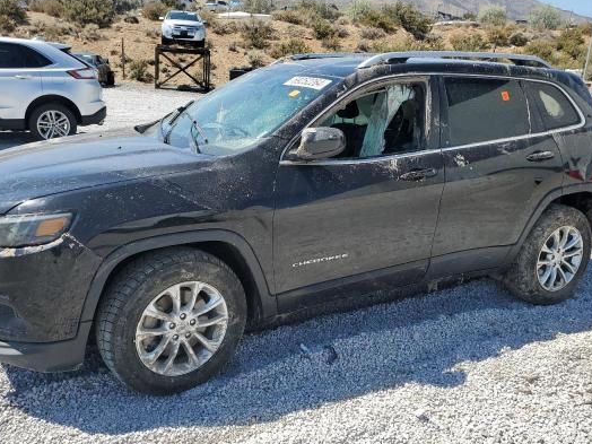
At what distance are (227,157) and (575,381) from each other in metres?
2.40

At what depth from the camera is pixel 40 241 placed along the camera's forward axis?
2.73 metres

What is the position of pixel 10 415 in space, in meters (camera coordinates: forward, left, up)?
(2.95, 1.42, -0.96)

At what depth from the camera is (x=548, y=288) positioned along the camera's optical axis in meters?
4.55

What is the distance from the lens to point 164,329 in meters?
3.07

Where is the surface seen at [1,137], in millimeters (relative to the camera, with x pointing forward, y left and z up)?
(10567, 5209, 1500)

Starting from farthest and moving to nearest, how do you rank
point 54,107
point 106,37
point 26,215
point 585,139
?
point 106,37 > point 54,107 > point 585,139 > point 26,215

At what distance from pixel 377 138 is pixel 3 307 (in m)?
2.31

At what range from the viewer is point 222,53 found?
29032mm

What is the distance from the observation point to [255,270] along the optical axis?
3.27 m

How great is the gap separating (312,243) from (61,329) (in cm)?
139

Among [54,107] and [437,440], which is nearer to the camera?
[437,440]

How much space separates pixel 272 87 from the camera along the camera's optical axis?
154 inches

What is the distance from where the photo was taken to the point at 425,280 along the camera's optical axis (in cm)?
402

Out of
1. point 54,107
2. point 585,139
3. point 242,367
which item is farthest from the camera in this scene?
point 54,107

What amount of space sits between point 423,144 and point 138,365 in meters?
2.16

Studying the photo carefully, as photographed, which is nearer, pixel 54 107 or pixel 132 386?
pixel 132 386

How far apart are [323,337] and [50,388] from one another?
1.66m

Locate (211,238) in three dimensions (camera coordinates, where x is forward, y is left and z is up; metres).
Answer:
(3.07, 0.43, -0.09)

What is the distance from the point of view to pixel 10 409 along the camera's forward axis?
2.99 metres

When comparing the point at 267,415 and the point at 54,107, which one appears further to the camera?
the point at 54,107

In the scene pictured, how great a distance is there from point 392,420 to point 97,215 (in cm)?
178

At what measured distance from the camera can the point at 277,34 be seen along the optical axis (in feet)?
112
